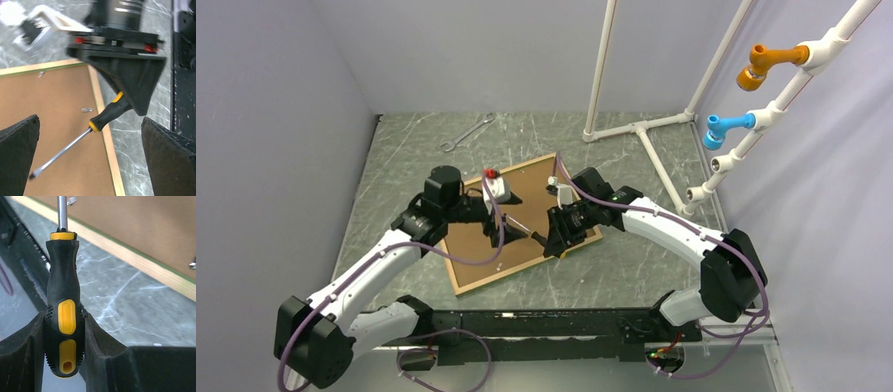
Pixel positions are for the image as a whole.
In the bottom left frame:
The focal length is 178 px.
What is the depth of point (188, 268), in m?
0.173
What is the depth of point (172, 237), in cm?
17.4
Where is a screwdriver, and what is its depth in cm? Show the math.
Position in the image: (62, 294)
Edges: (47, 287), (79, 287)
Apparent size = 79 - 47 = 32 px
Physical size ≈ 2.2 cm
Distance = focal length · physical size / apparent size = 178 · 2.2 / 32 = 12.2 cm
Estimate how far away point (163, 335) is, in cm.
22.5
